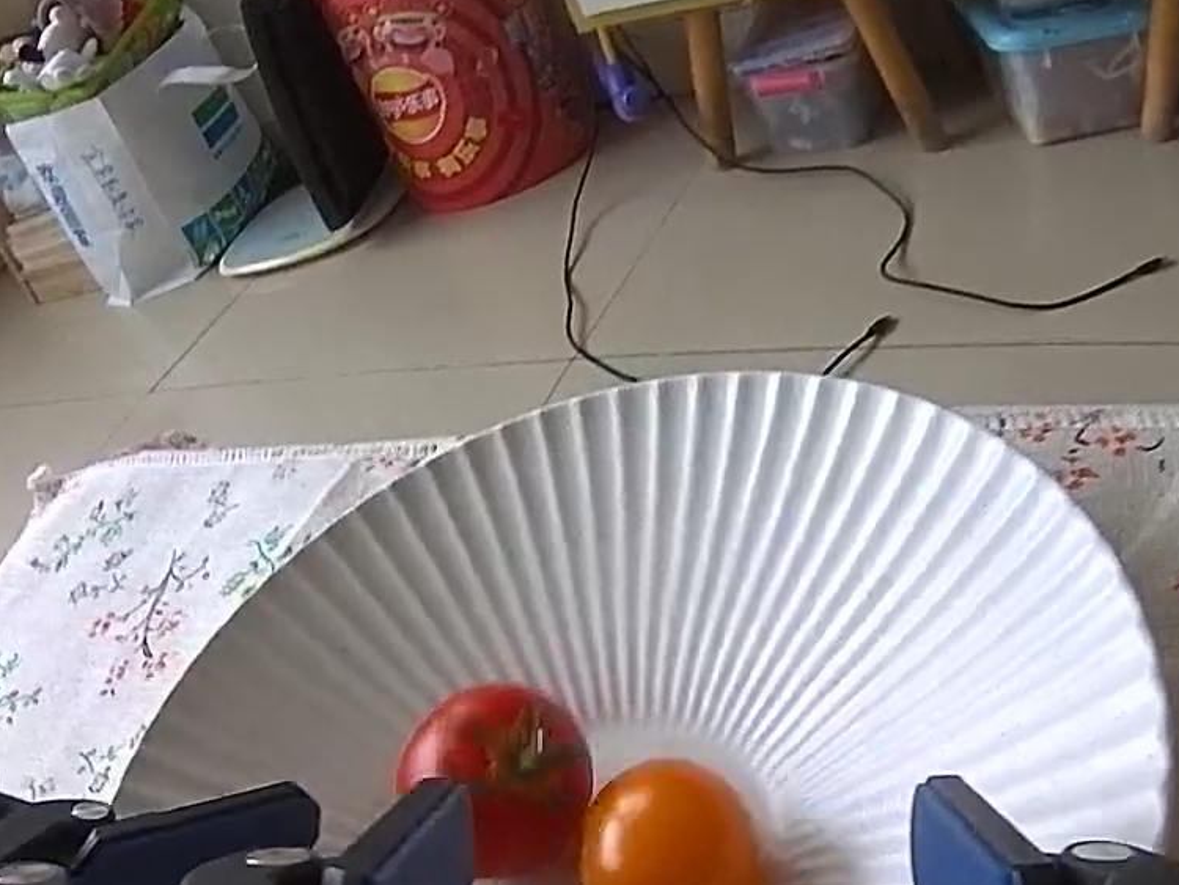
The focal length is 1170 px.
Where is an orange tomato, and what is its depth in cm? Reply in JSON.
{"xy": [668, 862], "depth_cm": 18.7}
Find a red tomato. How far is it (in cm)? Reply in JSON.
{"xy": [503, 741], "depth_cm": 20.7}
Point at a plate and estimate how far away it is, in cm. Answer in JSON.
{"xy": [826, 591], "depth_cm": 23.0}
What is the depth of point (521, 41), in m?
1.194
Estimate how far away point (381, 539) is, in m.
0.268
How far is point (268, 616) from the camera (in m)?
0.258
